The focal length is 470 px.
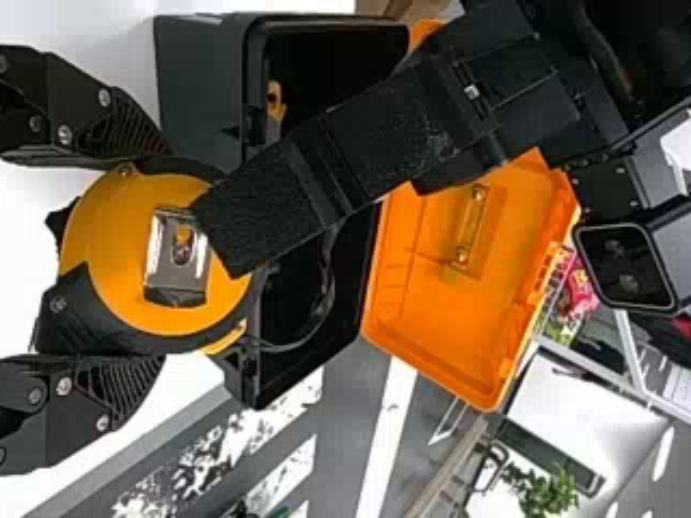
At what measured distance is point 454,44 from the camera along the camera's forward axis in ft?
0.561

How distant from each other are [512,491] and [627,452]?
7.780 ft

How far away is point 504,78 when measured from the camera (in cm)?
16.5

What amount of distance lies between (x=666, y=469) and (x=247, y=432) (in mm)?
7541

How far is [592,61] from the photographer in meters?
0.206

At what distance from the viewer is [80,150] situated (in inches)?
5.36

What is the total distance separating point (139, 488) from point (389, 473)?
11.963 ft

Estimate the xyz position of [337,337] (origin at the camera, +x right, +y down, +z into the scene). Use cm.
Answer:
(-1.0, 9.5, 56.7)

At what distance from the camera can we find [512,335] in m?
0.480

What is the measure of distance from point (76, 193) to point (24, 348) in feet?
0.485

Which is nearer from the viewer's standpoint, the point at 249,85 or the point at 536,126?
the point at 536,126

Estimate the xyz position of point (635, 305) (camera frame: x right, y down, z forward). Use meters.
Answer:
(0.145, 0.023, 0.243)

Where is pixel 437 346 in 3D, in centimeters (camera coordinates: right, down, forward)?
(10.8, 10.4, 56.6)

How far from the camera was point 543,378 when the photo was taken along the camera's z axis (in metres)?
9.381

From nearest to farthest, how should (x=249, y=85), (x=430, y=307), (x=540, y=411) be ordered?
(x=249, y=85) → (x=430, y=307) → (x=540, y=411)

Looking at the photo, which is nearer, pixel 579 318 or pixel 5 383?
pixel 5 383

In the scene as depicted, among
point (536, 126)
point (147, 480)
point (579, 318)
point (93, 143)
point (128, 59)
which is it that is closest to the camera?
point (93, 143)

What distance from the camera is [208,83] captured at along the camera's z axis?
1.102 feet

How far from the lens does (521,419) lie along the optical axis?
964.8 cm

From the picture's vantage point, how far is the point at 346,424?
323.5cm

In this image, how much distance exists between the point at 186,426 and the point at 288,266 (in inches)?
60.52

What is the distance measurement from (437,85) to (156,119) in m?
0.349

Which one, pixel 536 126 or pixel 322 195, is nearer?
pixel 322 195
